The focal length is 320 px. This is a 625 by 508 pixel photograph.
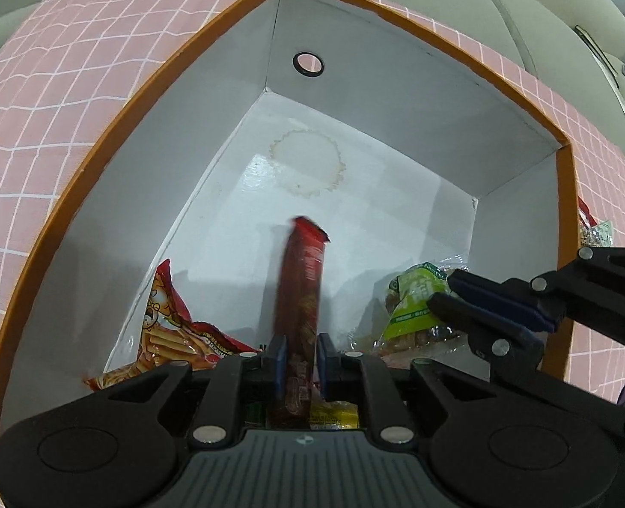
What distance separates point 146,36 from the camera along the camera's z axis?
0.23 m

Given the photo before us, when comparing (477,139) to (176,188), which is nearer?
(176,188)

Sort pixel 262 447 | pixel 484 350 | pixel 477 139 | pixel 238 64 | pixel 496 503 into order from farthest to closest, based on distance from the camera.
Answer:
1. pixel 477 139
2. pixel 238 64
3. pixel 484 350
4. pixel 262 447
5. pixel 496 503

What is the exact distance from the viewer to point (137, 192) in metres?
0.12

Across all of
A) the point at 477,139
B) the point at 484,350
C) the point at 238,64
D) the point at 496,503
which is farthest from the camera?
the point at 477,139

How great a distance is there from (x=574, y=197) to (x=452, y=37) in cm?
31.5

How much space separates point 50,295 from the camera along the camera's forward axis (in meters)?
0.09

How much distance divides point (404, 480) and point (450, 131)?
0.708ft

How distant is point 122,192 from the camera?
0.368 feet

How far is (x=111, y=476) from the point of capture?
0.04 meters

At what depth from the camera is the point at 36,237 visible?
6.51 inches

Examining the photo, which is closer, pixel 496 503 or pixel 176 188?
pixel 496 503

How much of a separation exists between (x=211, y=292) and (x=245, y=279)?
0.02 metres

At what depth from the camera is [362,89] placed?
20.1 cm

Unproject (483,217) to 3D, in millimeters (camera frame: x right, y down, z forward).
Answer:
(138, -30, 231)

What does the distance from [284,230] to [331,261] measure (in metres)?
0.04

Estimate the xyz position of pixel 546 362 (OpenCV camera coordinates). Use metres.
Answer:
(0.112, 0.050, 0.115)

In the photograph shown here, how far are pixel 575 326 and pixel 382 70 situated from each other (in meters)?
0.18

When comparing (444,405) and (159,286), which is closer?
(444,405)

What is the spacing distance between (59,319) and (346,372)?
112 mm

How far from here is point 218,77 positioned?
145 mm

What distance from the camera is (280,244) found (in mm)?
206

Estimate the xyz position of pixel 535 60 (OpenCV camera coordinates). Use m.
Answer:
(0.415, -0.364, 0.402)
